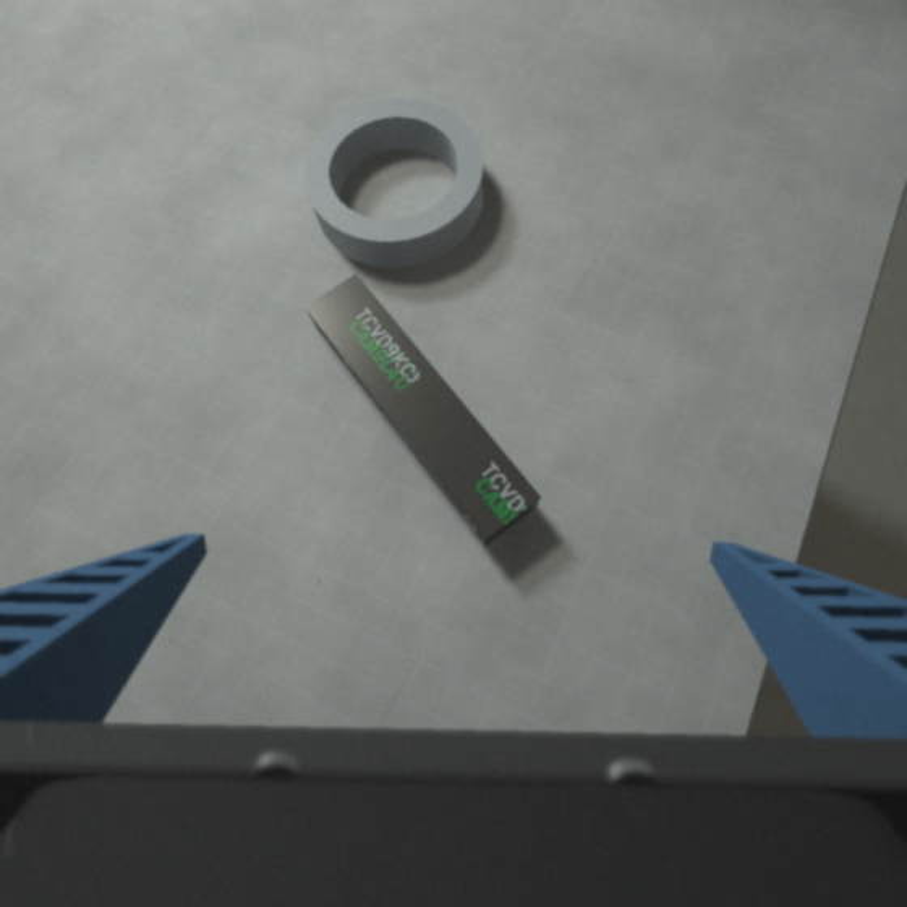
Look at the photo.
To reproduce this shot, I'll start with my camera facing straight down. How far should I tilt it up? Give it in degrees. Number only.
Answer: 18
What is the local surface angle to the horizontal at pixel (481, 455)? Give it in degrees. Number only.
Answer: 0
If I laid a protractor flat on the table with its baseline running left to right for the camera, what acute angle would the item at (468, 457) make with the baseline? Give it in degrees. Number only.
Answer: 53
